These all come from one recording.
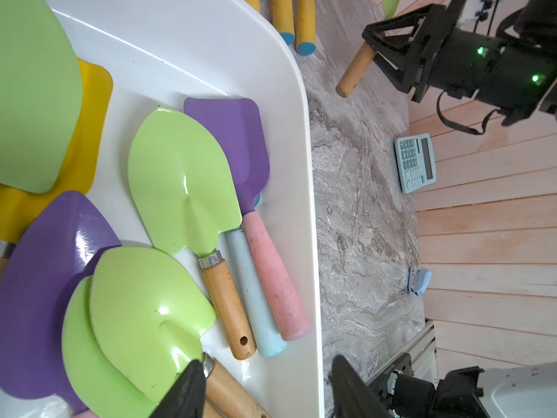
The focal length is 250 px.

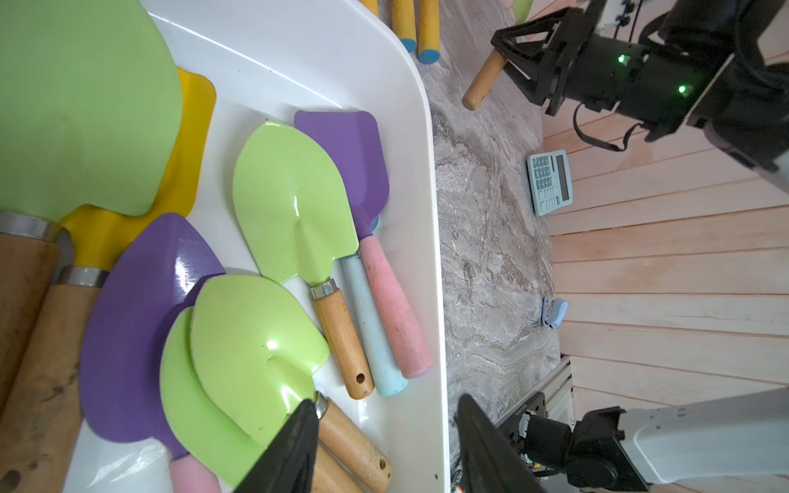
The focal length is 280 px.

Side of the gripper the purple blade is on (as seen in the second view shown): left
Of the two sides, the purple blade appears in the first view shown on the left.
